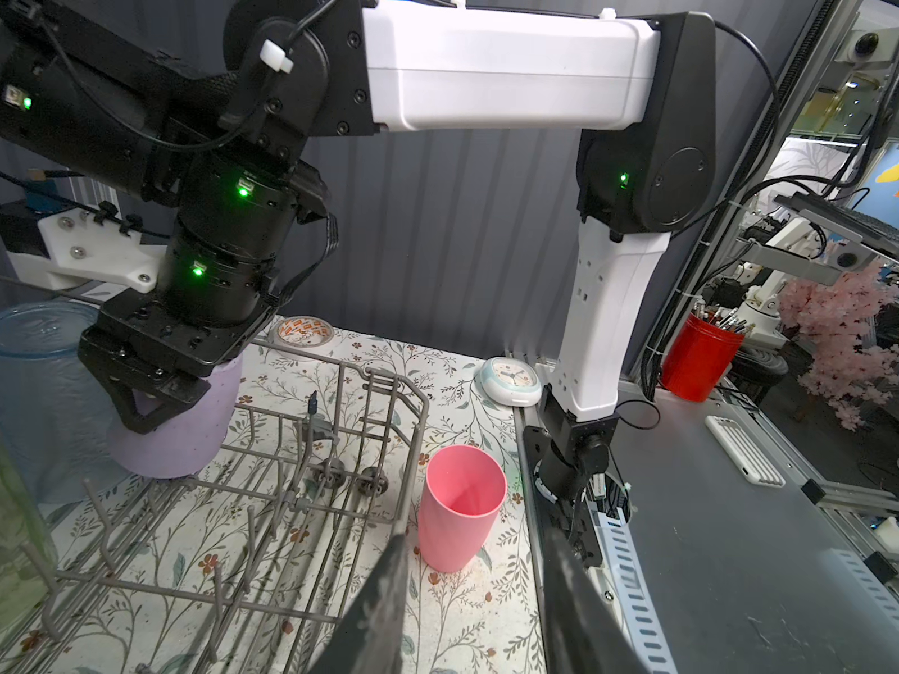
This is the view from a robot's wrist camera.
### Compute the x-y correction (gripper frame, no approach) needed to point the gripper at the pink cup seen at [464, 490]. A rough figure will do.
You'd move 0.01 m left and 0.24 m down.

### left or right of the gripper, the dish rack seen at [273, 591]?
That's left.

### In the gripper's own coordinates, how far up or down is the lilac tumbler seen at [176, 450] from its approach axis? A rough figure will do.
Move 0.12 m down.

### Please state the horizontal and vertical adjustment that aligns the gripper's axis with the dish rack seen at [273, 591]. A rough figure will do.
It's 0.18 m left and 0.25 m down.

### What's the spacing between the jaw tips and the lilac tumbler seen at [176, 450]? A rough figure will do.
roughly 0.31 m

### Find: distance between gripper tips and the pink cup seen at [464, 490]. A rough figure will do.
Estimated at 0.34 m.

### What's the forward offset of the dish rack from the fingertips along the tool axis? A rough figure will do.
Estimated 0.15 m.

